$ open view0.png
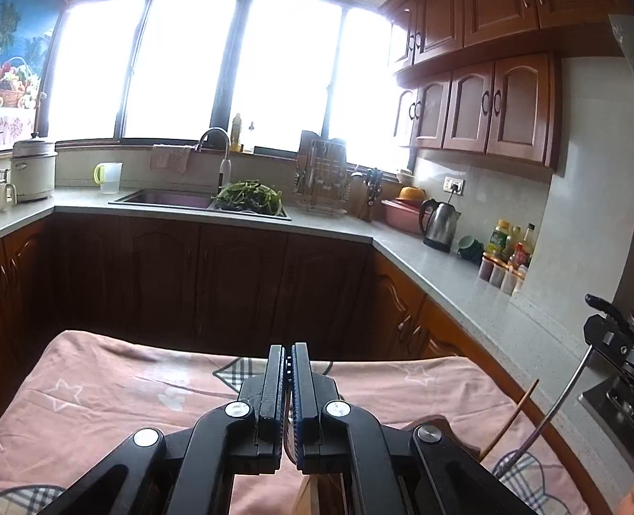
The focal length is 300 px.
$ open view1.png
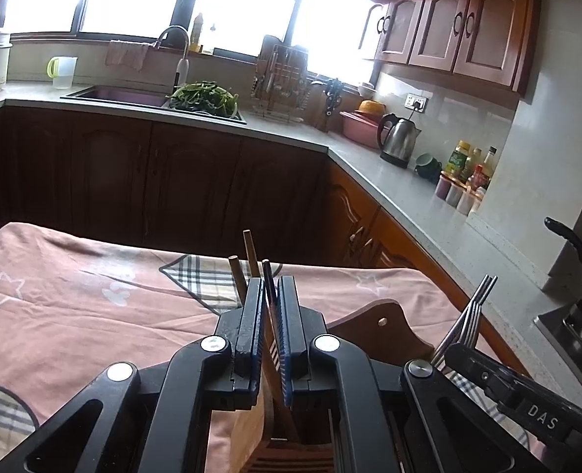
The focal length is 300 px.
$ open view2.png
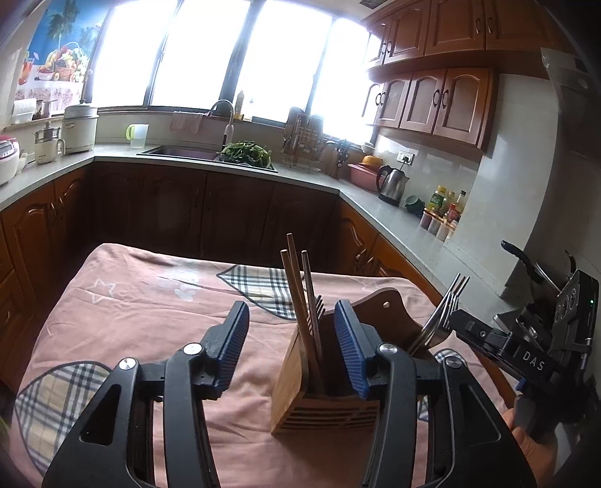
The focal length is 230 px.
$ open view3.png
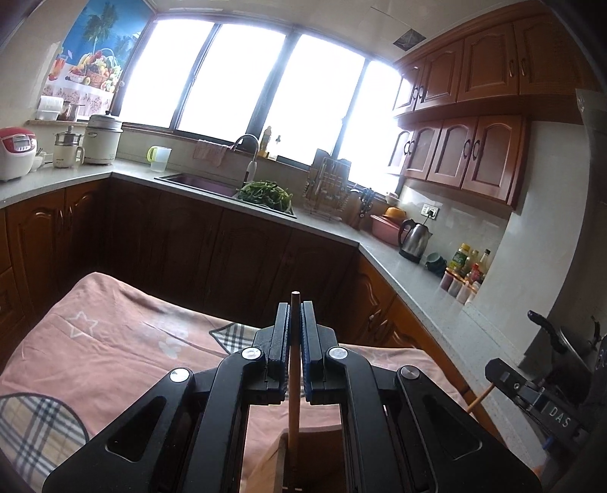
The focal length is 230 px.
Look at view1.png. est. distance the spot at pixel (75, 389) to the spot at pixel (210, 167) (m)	1.05
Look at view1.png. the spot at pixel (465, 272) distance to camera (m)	0.56
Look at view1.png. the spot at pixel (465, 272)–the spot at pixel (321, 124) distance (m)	1.21
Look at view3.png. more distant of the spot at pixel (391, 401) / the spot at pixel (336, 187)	spot at pixel (336, 187)
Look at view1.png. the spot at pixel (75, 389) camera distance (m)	0.21
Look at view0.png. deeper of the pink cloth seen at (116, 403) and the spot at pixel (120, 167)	spot at pixel (120, 167)
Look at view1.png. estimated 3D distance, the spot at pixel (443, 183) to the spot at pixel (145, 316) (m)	1.08
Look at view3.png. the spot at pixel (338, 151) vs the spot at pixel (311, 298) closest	spot at pixel (311, 298)
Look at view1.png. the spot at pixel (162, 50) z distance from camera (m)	1.26
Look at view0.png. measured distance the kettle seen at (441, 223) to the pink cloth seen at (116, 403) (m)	1.40
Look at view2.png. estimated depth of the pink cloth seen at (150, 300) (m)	0.32
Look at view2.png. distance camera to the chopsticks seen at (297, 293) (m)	0.14
